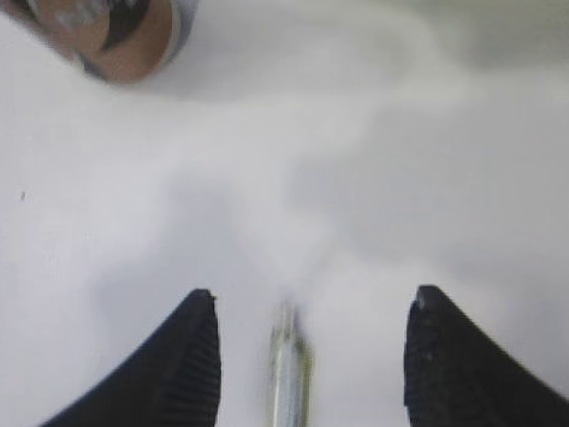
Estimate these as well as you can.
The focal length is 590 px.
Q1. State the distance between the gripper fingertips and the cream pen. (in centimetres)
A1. Roughly 11.7 cm.

